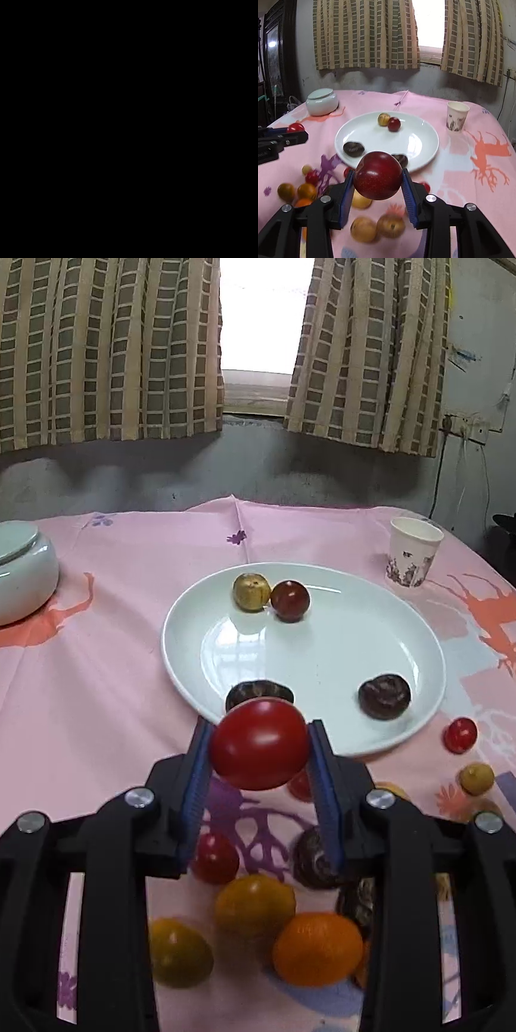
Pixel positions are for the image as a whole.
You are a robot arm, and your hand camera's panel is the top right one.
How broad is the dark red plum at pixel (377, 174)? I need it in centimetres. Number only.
3.7
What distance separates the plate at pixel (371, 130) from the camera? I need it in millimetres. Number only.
400
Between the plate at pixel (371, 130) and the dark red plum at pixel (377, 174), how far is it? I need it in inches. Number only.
12.2
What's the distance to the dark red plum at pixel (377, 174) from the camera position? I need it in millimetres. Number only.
95
